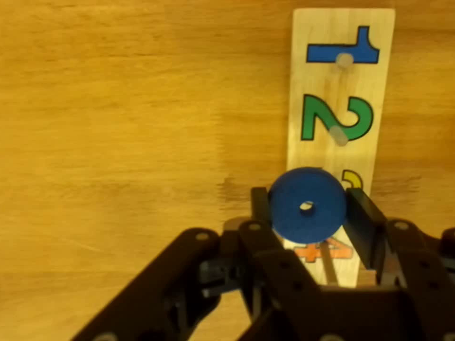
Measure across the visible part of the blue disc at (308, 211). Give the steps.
Actual size: about 3.8 cm
Opposite edges: (308, 167), (308, 244)
Size in the image = 244 - 167 = 77 px
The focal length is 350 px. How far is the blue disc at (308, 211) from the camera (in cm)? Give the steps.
Distance from the camera = focal length * actual size / size in the image = 350 * 3.8 / 77 = 17.3 cm
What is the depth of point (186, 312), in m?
0.103
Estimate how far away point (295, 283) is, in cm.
8.8
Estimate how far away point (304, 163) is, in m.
0.228
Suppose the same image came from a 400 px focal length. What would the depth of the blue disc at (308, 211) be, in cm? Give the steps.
Distance from the camera = focal length * actual size / size in the image = 400 * 3.8 / 77 = 19.7 cm
